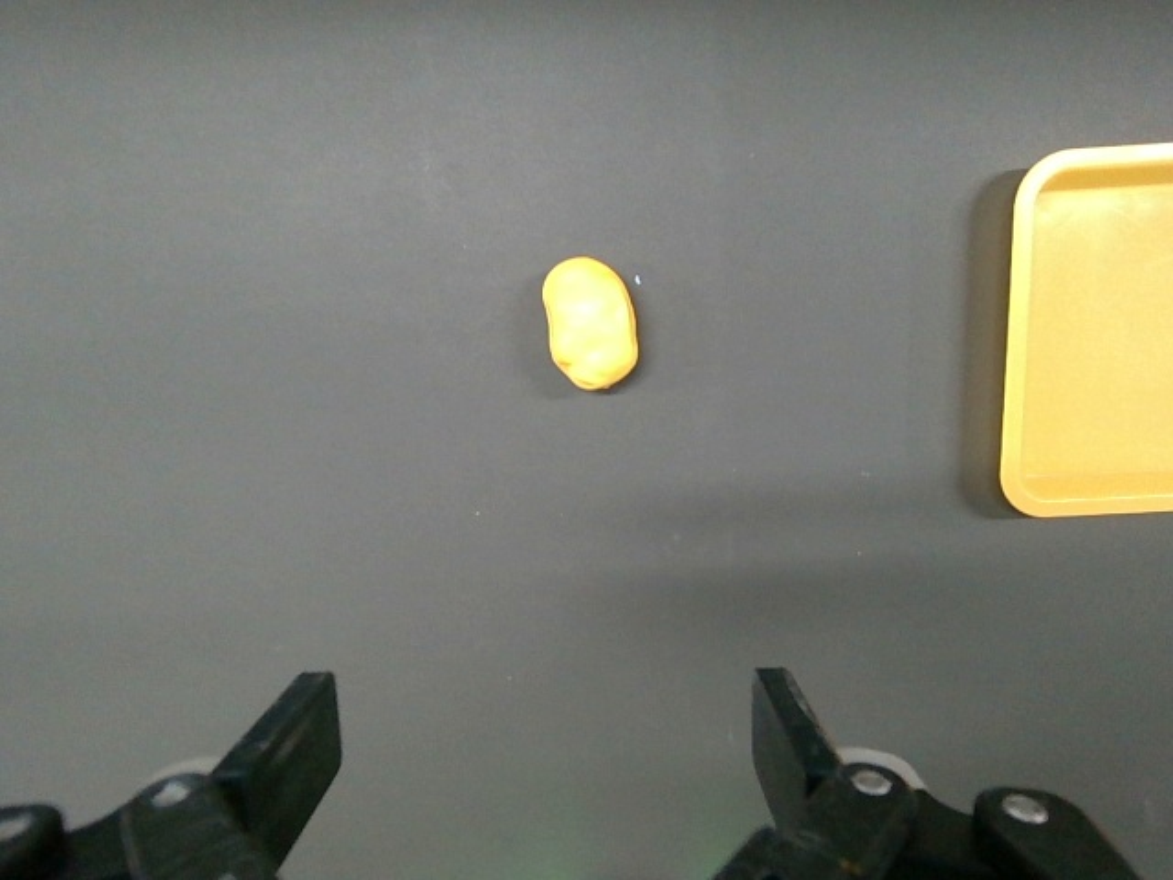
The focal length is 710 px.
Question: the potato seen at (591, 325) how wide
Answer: About 0.064 m.

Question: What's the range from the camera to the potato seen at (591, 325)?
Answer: Maybe 0.499 m.

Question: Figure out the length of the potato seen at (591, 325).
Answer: Roughly 0.095 m.

